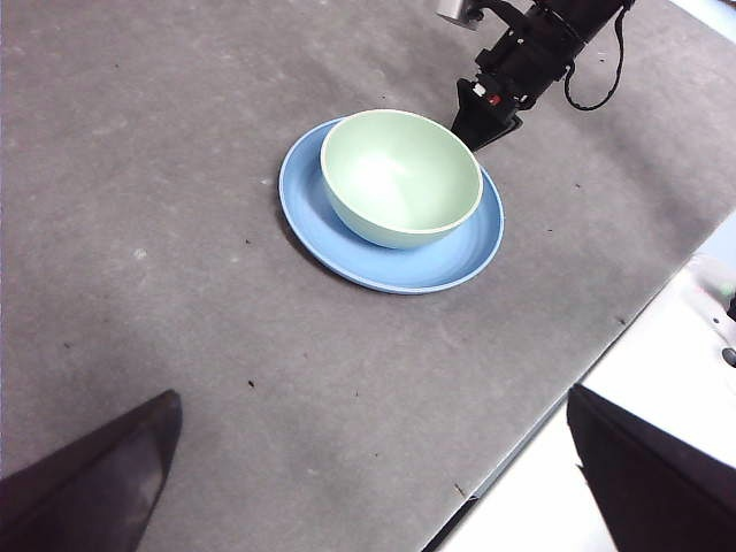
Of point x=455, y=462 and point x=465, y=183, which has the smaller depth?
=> The nearer to the camera, of point x=455, y=462 and point x=465, y=183, is point x=455, y=462.
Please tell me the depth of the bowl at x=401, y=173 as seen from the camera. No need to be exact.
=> Measured from the camera, the bowl at x=401, y=173 is 48 centimeters away.
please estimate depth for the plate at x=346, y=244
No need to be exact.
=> The estimated depth of the plate at x=346, y=244 from the camera is 44 centimeters.
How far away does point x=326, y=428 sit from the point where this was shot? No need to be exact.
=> The distance between the camera and point x=326, y=428 comes out to 35 centimeters.
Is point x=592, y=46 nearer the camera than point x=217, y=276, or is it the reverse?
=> Point x=592, y=46 and point x=217, y=276 differ in depth, and the closer of them is point x=217, y=276.
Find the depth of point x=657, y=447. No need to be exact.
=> Measured from the camera, point x=657, y=447 is 9 centimeters away.
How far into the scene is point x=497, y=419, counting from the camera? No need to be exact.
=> Point x=497, y=419 appears at a camera distance of 38 centimeters.
